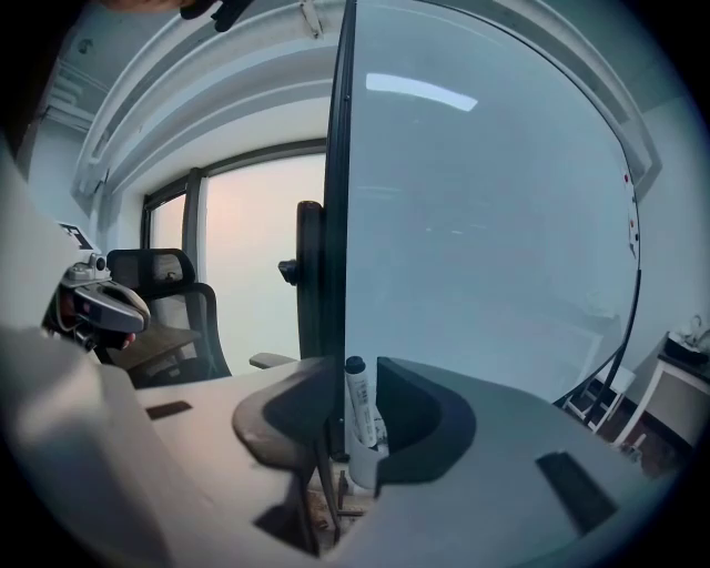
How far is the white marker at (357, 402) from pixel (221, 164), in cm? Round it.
About 147 cm apart.
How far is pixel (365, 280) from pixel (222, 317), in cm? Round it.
About 130 cm apart.
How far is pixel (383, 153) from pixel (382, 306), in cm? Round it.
About 13 cm apart.
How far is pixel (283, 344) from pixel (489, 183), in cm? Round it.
About 116 cm apart.
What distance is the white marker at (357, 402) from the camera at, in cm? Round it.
The camera is 10 cm from the white marker at (357, 402).
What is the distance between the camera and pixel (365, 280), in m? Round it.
Around 0.14 m.
